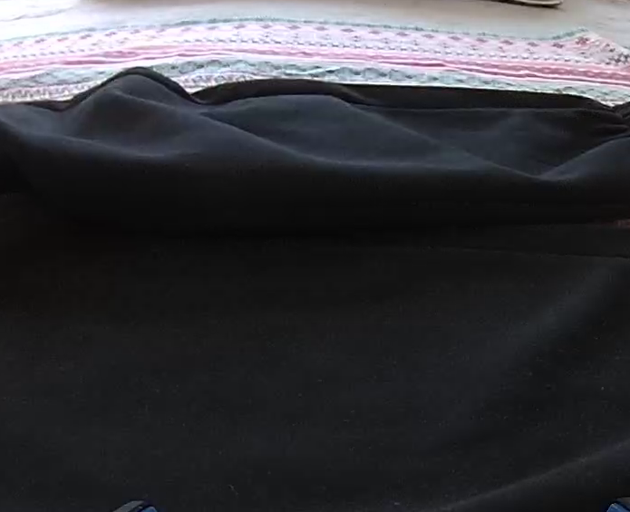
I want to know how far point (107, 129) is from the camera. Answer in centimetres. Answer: Around 34.6 cm
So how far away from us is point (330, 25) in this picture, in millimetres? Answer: Around 659 mm
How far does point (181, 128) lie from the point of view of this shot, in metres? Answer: Around 0.332 m
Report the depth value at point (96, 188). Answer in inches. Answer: Around 11.6 in
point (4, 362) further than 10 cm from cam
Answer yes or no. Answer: Yes
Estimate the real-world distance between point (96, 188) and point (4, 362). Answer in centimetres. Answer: Around 9.4 cm
